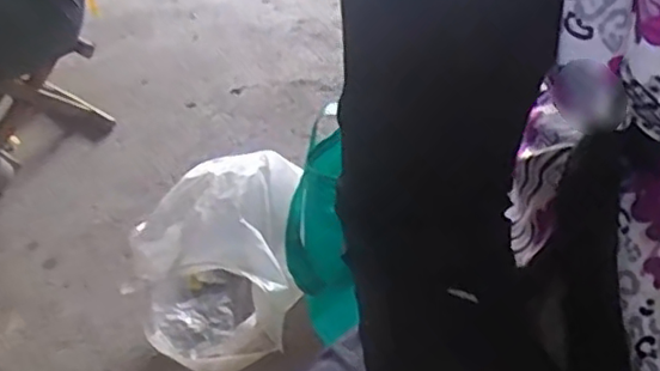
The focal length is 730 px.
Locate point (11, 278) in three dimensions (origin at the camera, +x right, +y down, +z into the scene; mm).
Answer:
(-500, 145, 1142)

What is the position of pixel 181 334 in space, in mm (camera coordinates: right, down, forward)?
(-196, 195, 957)

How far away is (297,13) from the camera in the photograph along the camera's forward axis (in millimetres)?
1908

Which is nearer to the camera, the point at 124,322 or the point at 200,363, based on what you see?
the point at 200,363

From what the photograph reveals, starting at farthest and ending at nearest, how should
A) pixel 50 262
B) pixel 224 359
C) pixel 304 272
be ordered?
pixel 50 262 > pixel 224 359 > pixel 304 272

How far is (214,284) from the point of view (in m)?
1.048

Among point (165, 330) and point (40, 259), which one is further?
point (40, 259)

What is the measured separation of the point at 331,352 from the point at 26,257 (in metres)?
0.995

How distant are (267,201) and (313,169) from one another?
331 mm

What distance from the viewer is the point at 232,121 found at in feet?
5.038

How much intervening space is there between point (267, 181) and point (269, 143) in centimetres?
43.2

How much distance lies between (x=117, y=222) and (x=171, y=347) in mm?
428

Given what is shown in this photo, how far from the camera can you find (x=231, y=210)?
95.0cm

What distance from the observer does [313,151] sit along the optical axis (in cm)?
66.8

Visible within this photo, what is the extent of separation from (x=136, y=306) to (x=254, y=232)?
0.237 m

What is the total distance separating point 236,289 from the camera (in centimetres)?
101.9

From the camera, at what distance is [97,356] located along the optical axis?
96.4cm

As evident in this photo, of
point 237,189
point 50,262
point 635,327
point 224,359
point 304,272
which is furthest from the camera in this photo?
point 50,262

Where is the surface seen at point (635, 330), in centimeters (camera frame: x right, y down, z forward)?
(10.7, 5.1, 25.8)

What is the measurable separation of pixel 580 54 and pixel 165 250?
82.2cm

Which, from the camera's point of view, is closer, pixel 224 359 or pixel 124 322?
pixel 224 359

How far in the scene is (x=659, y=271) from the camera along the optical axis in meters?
0.254

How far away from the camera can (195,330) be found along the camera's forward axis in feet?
3.175
